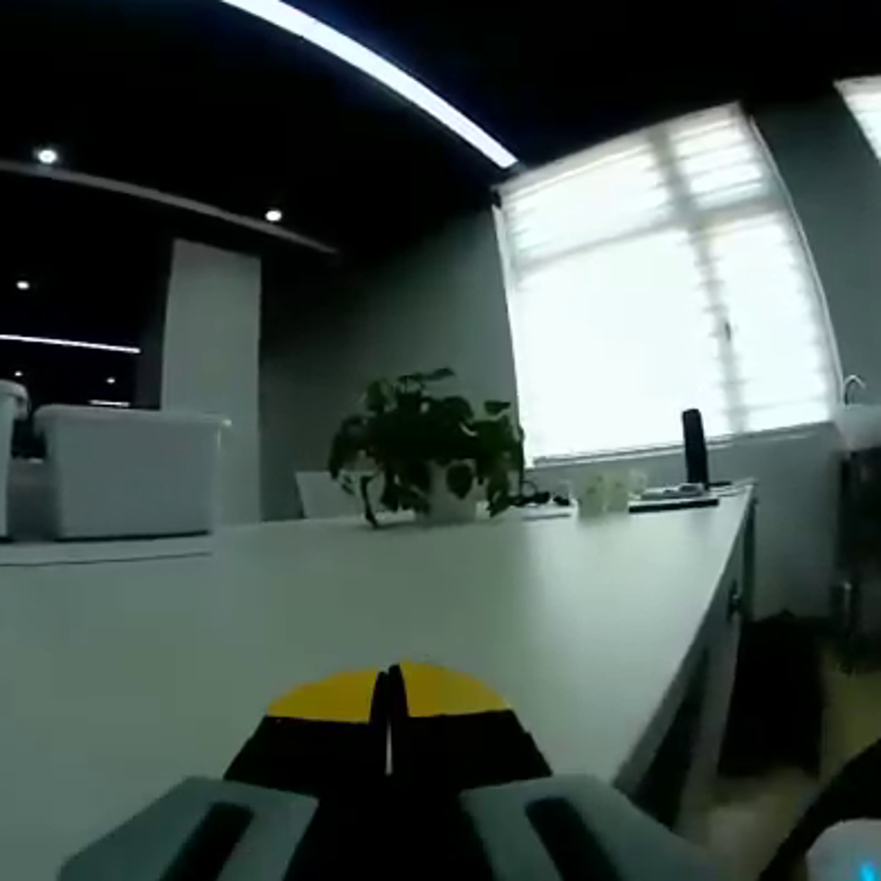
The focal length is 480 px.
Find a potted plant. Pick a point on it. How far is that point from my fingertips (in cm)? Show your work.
Where the fingertips would meet: at (379, 620), depth ≈ 12.4 cm
Potted plant: at (428, 446), depth ≈ 94.7 cm
Forward = object depth - fingertip depth = 94.7 - 12.4 = 82.3 cm
Right of the fingertips ≈ 8.1 cm
Down from the fingertips ≈ -3.3 cm
Distance = sqrt(forward^2 + right^2 + down^2) = sqrt(82.3^2 + 8.1^2 + (-3.3)^2) = 82.8 cm
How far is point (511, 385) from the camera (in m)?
2.650
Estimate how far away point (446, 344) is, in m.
2.990
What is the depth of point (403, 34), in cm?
182.3
